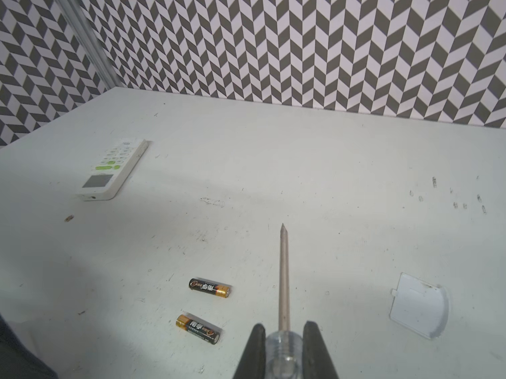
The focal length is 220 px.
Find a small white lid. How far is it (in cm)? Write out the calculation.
Position in the image: (421, 302)
Edges: (410, 329), (427, 283)
Span in the image = √((427 − 410)² + (329 − 283)²) = 49 px
True span ≈ 4.7 cm
Depth = focal length × true span ÷ span in the image = 220 × 4.7 ÷ 49 = 21.1 cm
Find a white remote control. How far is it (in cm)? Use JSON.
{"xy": [108, 173], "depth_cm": 36.9}
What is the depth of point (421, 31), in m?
0.34
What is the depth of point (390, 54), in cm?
37.4
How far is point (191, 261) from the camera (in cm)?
26.0
